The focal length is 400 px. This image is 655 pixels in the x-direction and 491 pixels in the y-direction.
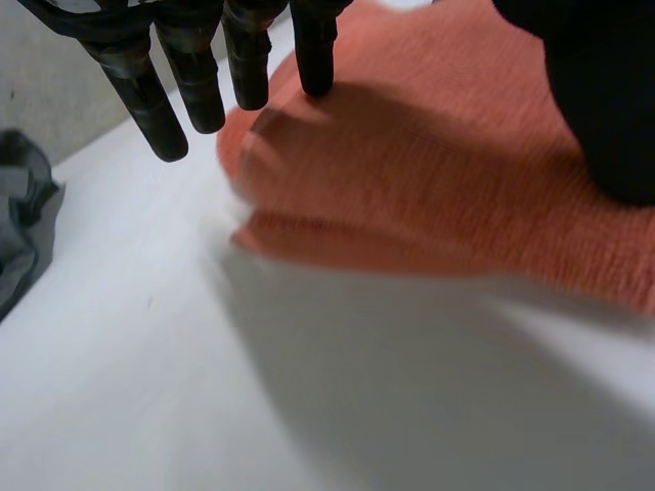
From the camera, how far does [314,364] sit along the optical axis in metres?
0.142

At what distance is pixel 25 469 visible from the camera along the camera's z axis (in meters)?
0.158

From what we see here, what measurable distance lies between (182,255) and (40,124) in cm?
50.8

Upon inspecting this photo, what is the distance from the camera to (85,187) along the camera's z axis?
1.312 ft

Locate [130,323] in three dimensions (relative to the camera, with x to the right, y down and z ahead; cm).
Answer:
(-9.7, 3.7, 19.6)

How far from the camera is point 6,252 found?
276mm

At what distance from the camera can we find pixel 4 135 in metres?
0.387

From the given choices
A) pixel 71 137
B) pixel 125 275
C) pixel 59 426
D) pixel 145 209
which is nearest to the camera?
pixel 59 426

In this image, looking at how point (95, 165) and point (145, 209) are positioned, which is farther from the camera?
point (95, 165)

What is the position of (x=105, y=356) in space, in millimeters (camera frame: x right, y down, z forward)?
(-104, 50, 186)

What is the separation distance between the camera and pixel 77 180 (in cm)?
43.6

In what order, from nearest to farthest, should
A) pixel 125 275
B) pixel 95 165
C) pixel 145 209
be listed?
pixel 125 275 < pixel 145 209 < pixel 95 165

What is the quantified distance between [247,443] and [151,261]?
0.138m

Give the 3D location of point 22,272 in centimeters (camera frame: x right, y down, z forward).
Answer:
(-20.9, 1.6, 27.1)

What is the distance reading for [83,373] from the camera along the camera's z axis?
0.603ft

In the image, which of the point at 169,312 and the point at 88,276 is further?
the point at 88,276

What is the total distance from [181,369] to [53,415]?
0.211ft

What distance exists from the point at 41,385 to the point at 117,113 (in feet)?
1.736

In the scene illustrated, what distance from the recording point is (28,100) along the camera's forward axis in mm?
548

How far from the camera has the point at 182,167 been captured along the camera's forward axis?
0.323 meters

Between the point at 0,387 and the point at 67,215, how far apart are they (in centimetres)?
19.6

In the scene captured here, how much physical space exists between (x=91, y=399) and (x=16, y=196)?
23.0 cm

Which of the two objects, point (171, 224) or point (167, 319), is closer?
point (167, 319)
